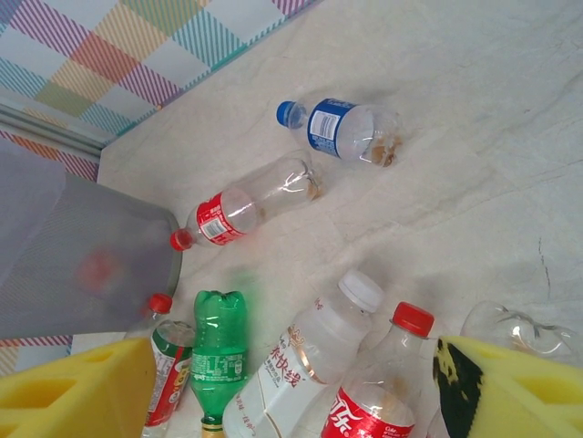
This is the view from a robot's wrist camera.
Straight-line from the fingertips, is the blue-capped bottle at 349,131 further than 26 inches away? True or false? False.
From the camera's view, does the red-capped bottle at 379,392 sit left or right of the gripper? Right.
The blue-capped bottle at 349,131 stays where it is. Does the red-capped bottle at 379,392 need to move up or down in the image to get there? Up.
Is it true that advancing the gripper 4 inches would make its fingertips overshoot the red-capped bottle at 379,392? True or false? False.
